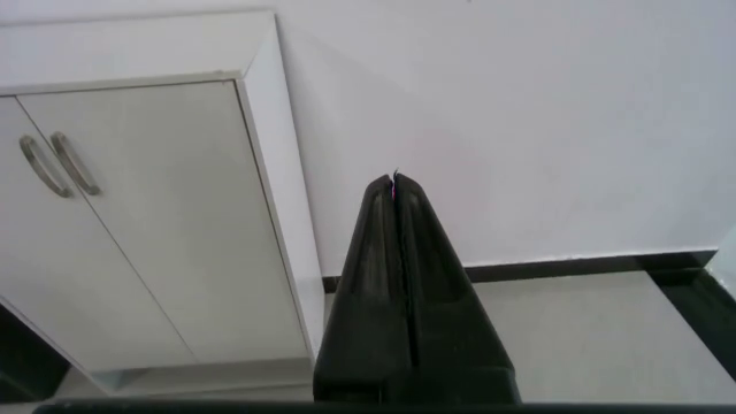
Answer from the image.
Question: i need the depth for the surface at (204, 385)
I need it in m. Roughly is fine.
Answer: About 0.90 meters

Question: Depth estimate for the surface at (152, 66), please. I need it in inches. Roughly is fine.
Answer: About 17 inches

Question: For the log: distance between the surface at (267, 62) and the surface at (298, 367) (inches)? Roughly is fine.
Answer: About 27 inches

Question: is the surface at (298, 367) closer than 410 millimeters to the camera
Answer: No

